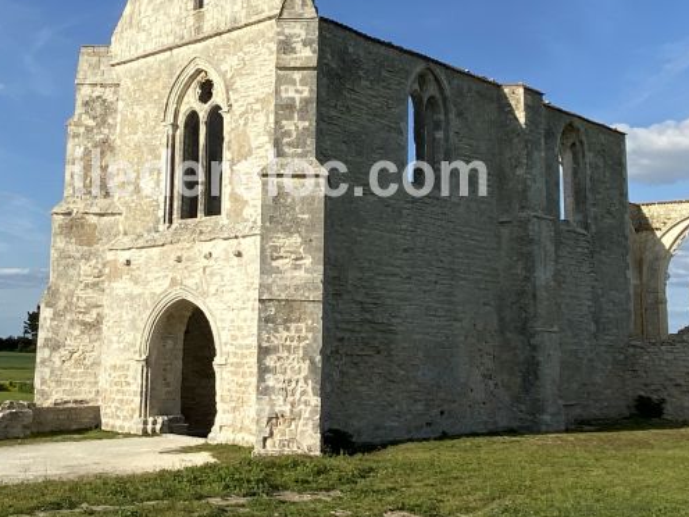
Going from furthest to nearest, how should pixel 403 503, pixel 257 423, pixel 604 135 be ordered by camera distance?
pixel 604 135 > pixel 257 423 > pixel 403 503

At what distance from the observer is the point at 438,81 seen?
1913cm

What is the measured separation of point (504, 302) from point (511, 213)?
2012 millimetres

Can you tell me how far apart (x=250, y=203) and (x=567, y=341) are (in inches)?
388

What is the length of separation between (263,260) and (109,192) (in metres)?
5.98

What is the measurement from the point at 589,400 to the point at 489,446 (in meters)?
7.67

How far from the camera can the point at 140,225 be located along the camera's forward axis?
1902 cm

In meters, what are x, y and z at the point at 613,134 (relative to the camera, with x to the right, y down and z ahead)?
(7.55, -3.57, 25.39)

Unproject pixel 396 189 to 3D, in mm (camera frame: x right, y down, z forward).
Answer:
(1023, -1408, 17816)

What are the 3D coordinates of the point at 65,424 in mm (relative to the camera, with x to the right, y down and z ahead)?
(-5799, 3413, 18430)

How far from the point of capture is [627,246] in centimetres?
2547

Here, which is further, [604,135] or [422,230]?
[604,135]

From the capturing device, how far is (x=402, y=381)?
1753 centimetres

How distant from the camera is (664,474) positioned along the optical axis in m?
13.8

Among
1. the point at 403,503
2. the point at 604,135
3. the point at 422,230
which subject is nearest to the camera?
the point at 403,503

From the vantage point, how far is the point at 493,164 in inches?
807

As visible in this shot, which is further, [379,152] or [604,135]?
[604,135]

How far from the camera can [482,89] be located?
20.4 metres

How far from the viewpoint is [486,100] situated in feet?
67.2

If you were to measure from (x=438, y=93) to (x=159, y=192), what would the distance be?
21.1 ft

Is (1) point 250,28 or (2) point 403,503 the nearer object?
(2) point 403,503

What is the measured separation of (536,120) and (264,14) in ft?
24.5

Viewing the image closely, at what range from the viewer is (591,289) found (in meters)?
23.7
